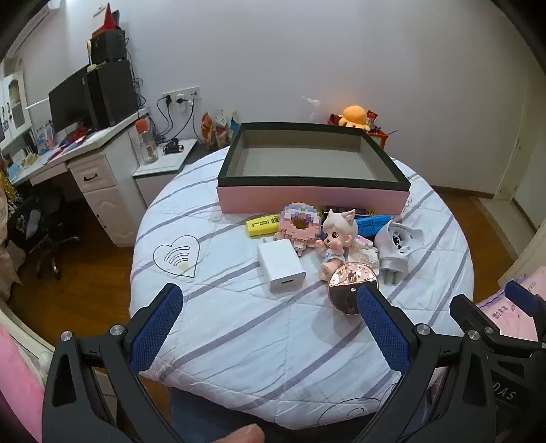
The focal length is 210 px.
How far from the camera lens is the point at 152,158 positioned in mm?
1034

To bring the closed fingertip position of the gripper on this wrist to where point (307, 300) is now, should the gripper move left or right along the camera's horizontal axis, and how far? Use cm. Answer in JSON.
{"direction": "right", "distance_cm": 4.1}

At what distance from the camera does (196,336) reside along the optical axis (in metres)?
0.176

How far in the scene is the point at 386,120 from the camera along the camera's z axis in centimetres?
114.6

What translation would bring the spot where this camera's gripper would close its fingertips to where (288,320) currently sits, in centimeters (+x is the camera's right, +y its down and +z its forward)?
(2.0, 5.9, 5.9)

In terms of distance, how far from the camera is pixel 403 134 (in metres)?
1.205

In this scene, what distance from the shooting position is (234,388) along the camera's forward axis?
0.466ft

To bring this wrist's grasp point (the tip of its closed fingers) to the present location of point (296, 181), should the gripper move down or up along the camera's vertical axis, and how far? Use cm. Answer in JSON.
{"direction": "up", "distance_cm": 9.0}

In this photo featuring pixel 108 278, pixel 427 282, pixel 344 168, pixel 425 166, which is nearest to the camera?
pixel 427 282

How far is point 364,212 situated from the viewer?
0.278 meters

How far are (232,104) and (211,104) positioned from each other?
0.419ft

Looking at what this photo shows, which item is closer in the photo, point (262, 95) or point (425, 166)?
point (262, 95)

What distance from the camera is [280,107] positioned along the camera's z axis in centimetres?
112.5

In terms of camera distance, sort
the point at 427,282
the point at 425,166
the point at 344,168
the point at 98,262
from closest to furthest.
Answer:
the point at 427,282
the point at 344,168
the point at 98,262
the point at 425,166

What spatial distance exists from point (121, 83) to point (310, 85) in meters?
1.099

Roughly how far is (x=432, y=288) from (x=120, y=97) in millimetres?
1409

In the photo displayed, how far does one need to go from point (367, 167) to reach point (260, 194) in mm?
260

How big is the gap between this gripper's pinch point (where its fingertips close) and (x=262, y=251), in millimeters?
98

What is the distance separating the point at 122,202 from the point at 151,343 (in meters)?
1.134

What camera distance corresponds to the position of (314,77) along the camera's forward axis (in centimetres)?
98.9

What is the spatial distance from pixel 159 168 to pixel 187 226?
0.903 metres

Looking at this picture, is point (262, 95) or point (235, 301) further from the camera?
point (262, 95)

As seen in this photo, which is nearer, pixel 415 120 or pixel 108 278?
pixel 108 278

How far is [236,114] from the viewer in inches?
43.14

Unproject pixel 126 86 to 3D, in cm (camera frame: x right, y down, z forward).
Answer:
(-81.4, -79.0, 80.1)

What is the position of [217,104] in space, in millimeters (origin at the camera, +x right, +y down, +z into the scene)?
(-308, -729, 1100)

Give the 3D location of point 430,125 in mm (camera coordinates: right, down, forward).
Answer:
(1253, -764, 1119)
